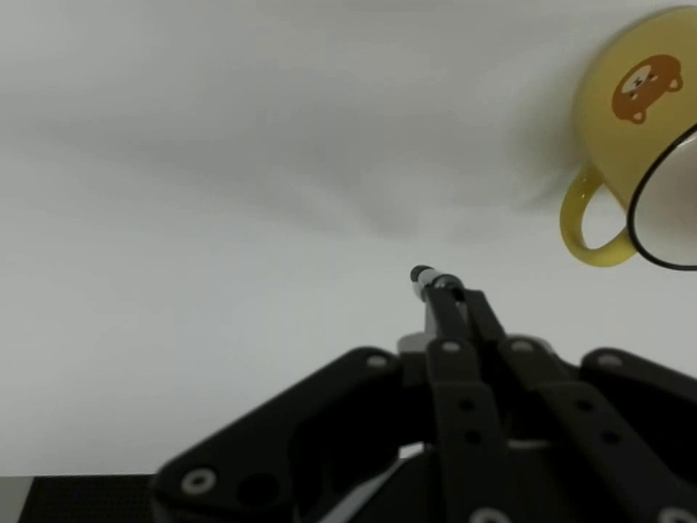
### What's the as-the-crow-flies distance from the cup @ column 679, row 94 to pixel column 322, row 301? Answer in m. Roughly is fine.
0.25 m

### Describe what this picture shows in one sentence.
A black robotic gripper reaches over a white surface, with a yellow mug decorated with a brown bear lying at the right edge.

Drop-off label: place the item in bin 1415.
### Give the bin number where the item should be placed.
Bin 1415

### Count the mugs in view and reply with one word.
One

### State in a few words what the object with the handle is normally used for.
Drinking beverages

### Estimate the camera's range to the cup @ column 679, row 94. Answer in m. Roughly is fine.
0.21 m

### If I'm looking through this camera, how far away is pixel column 431, row 37? Answer in m. Roughly is fine.
0.25 m

